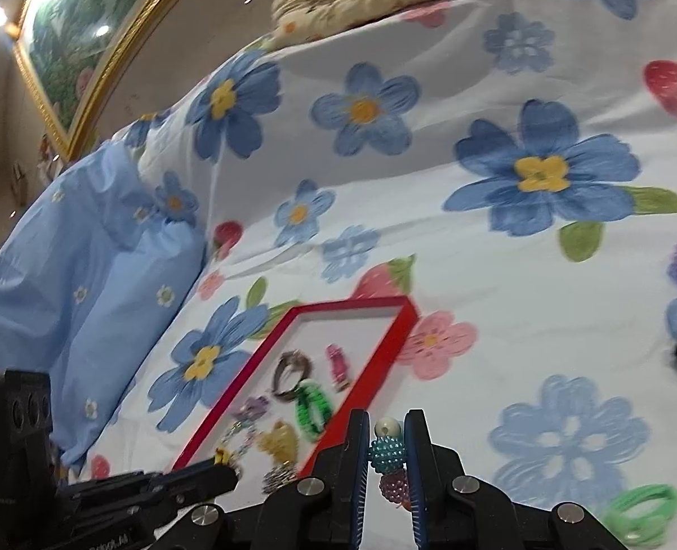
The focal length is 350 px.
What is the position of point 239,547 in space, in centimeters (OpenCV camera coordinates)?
(-2.4, 5.7, 5.6)

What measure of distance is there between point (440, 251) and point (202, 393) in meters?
0.39

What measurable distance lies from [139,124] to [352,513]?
1216 millimetres

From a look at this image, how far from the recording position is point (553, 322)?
24.7cm

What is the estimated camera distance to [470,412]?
9.10 inches

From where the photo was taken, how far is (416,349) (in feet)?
1.05

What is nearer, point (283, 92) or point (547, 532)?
point (547, 532)

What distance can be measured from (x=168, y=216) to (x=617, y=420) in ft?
3.35

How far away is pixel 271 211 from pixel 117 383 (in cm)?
50.3

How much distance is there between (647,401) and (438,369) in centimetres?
17.9

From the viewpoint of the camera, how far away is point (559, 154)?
1.311 ft

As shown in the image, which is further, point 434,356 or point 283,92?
point 283,92

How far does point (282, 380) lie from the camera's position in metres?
0.40

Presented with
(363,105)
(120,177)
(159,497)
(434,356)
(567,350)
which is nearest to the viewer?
(159,497)

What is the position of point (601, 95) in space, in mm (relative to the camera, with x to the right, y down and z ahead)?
(365, -287, 350)

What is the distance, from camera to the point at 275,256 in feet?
2.13

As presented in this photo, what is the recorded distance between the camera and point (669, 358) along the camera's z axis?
6.14 inches

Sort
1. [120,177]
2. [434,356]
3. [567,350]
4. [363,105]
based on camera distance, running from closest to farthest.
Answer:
[567,350] → [434,356] → [363,105] → [120,177]

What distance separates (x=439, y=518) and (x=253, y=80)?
0.68m

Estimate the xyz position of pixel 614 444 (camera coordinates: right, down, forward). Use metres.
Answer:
(0.171, 0.100, 0.146)

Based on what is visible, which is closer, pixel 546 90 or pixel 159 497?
pixel 159 497

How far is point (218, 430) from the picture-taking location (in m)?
0.39

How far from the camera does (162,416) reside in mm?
485
